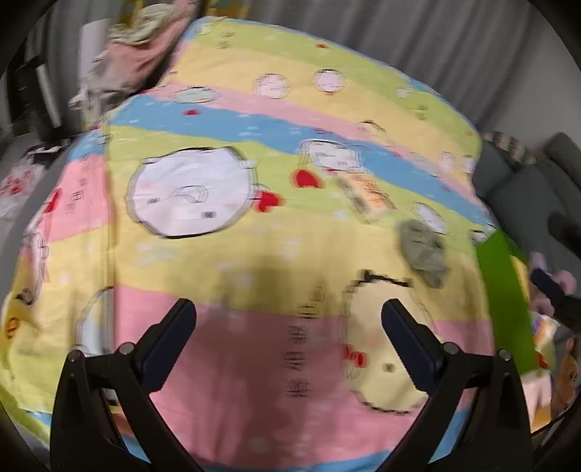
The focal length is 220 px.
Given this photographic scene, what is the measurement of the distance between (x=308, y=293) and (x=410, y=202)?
0.264 m

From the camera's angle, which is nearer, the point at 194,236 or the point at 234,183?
the point at 194,236

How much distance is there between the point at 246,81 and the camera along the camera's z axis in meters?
0.417

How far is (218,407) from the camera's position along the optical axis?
0.358 feet

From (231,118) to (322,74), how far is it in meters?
0.283

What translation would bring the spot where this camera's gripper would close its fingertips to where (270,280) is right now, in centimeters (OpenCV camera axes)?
(-1.7, 0.1, 5.6)

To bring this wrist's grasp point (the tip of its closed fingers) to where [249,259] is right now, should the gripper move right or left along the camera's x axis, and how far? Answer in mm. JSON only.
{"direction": "left", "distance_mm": 36}

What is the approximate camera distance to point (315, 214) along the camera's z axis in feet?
0.821

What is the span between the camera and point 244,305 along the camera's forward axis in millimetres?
166

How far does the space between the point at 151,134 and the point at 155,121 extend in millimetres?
43

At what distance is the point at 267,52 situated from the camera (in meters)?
0.394

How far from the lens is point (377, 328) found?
0.181 meters

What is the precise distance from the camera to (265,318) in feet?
0.537

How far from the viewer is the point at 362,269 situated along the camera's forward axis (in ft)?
0.723

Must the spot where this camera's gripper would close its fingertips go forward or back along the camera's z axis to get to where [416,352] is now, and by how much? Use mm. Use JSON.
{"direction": "back", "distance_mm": 62}

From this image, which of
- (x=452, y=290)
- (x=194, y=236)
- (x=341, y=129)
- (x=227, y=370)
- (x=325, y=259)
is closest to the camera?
(x=227, y=370)

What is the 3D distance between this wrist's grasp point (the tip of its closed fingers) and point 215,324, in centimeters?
6.5

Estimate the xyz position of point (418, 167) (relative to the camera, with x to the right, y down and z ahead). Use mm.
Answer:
(308, -171, 456)

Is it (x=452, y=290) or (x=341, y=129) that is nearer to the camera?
(x=452, y=290)

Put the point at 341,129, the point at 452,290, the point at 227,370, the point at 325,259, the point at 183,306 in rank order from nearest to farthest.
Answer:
the point at 183,306
the point at 227,370
the point at 325,259
the point at 452,290
the point at 341,129

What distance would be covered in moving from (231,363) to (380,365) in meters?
0.122

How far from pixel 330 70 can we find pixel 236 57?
232 millimetres

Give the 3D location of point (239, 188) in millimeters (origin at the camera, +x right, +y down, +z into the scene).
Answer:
(-57, -55, 241)

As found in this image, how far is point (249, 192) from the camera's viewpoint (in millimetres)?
241

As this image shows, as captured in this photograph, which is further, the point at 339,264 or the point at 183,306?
the point at 339,264

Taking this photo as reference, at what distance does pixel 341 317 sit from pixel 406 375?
0.087 meters

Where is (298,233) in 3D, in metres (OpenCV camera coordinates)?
(0.008, -0.005, 0.226)
